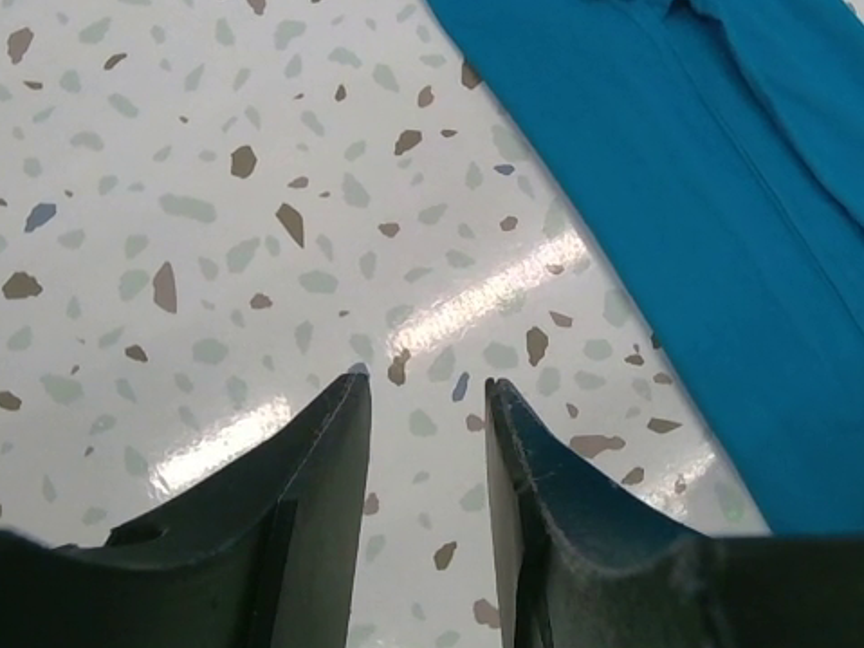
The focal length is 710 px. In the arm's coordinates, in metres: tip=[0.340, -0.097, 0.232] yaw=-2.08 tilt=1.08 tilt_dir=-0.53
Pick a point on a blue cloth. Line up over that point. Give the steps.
Blue cloth: pixel (819, 253)
Spot straight below the gripper: (423, 422)
Offset right in the image ≈ 0.224 m
Offset up in the image ≈ 0.094 m
Image right, in the arm's axes = (cos(yaw), sin(yaw)) = (cos(-2.08), sin(-2.08)) = (-0.487, -0.873)
Image up, in the arm's axes = (-sin(yaw), cos(yaw)) = (0.873, -0.487)
Move = offset right × image right + offset up × image up = 0.224 × (-0.487, -0.873) + 0.094 × (0.873, -0.487) = (-0.027, -0.241) m
New position = tip + move = (0.340, -0.097) + (-0.027, -0.241) = (0.313, -0.338) m
Length of the move = √((-0.027)² + (-0.241)²) = 0.243 m
Lined up before moving (within 0.02 m)? 0.243 ≥ 0.02, so no
